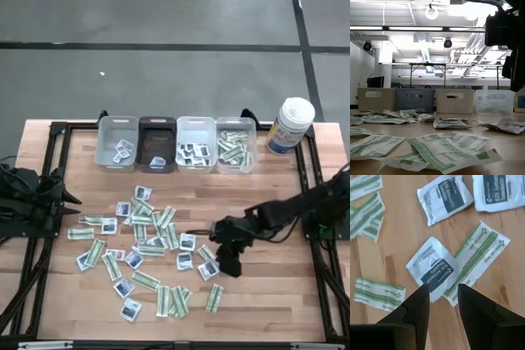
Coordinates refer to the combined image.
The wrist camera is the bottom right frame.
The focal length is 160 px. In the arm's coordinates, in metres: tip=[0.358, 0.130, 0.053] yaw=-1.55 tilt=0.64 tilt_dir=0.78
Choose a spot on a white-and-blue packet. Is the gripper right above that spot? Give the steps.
White-and-blue packet: pixel (432, 270)
Going straight down, the gripper lands at: (466, 285)
Gap right in the image ≈ -0.036 m
Gap up in the image ≈ 0.016 m
Image right, in the arm's axes = (cos(yaw), sin(yaw)) = (cos(-1.55), sin(-1.55)) = (0.021, -1.000)
Image up, in the arm's axes = (-sin(yaw), cos(yaw)) = (1.000, 0.021)
Move = gap right × image right + gap up × image up = -0.036 × (0.021, -1.000) + 0.016 × (1.000, 0.021) = (0.015, 0.036) m
New position = tip + move = (0.358, 0.130) + (0.015, 0.036) = (0.373, 0.166) m
Length of the move = √(0.015² + 0.036²) = 0.039 m
Lined up (within 0.02 m)? 0.039 ≥ 0.02, so no
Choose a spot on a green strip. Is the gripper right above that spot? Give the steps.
Green strip: pixel (476, 260)
Going straight down, the gripper lands at: (466, 285)
Gap right in the image ≈ 0.011 m
Gap up in the image ≈ 0.025 m
Image right, in the arm's axes = (cos(yaw), sin(yaw)) = (cos(-1.55), sin(-1.55)) = (0.021, -1.000)
Image up, in the arm's axes = (-sin(yaw), cos(yaw)) = (1.000, 0.021)
Move = gap right × image right + gap up × image up = 0.011 × (0.021, -1.000) + 0.025 × (1.000, 0.021) = (0.025, -0.010) m
New position = tip + move = (0.358, 0.130) + (0.025, -0.010) = (0.383, 0.120) m
Length of the move = √(0.025² + (-0.010)²) = 0.027 m
Lined up (within 0.02 m)? 0.027 ≥ 0.02, so no
